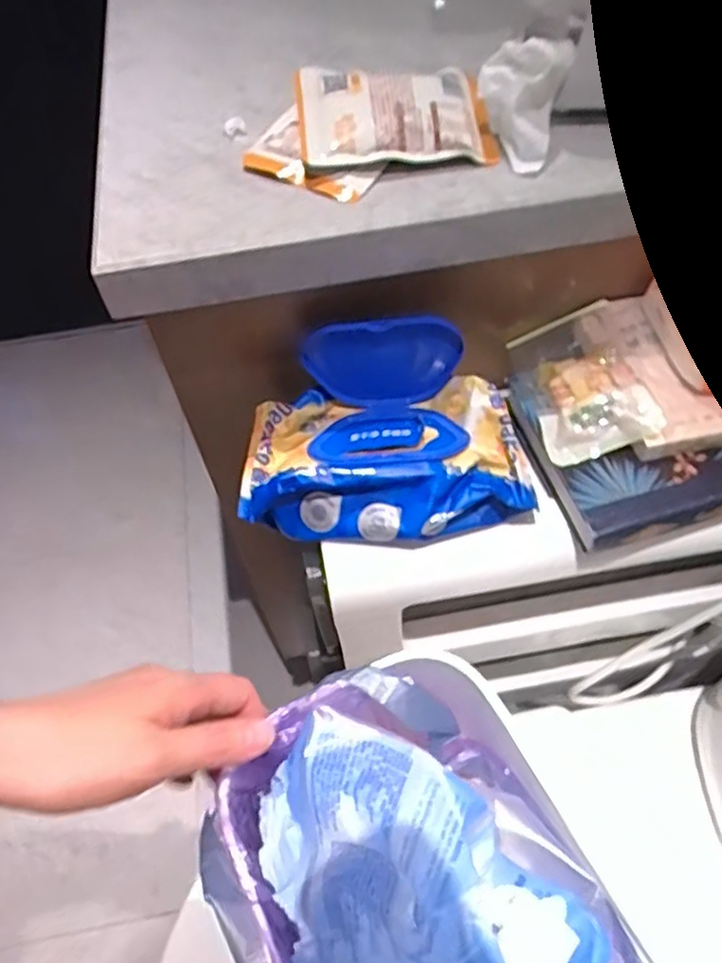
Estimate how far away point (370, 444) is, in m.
0.424
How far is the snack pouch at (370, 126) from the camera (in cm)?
43.6
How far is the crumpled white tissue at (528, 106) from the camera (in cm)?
42.2
